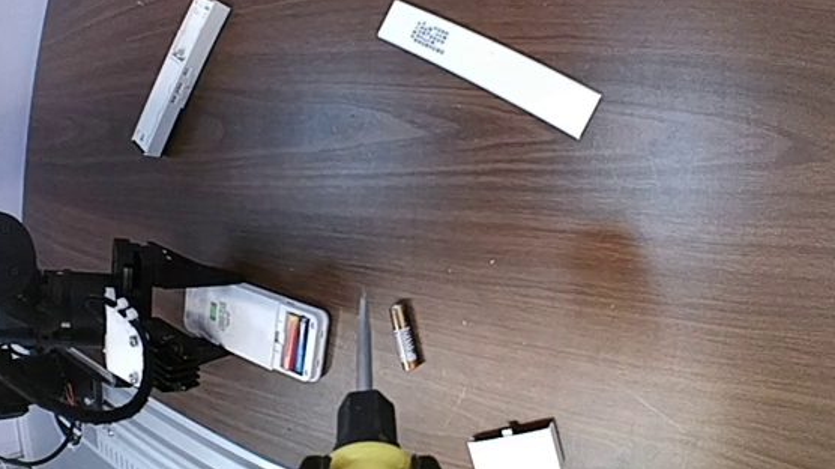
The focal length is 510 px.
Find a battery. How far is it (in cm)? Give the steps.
Position in the image: (409, 357)
Endpoints: (397, 302), (412, 368)
Apparent span = sqrt((412 - 397)**2 + (368 - 302)**2) = 68 px
Physical span ~ 4.4 cm
Depth = focal length * physical span / apparent span = 510 * 4.4 / 68 = 33.0 cm
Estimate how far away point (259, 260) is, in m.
0.39
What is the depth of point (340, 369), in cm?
35.1
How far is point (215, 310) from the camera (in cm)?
39.3
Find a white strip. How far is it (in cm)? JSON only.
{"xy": [466, 53], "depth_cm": 30.0}
